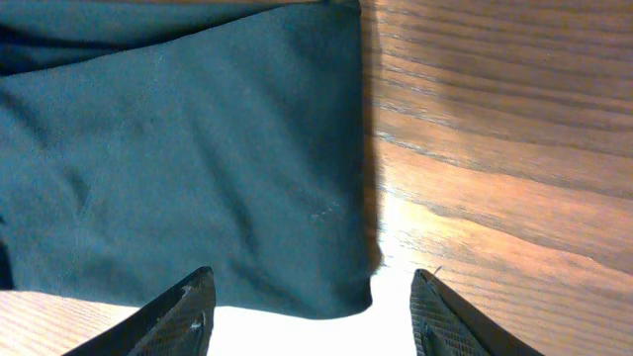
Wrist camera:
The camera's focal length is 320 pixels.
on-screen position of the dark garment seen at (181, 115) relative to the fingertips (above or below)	above
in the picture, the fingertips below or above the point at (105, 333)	above
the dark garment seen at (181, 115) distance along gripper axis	104 mm
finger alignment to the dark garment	left: 74 mm, then up: 28 mm
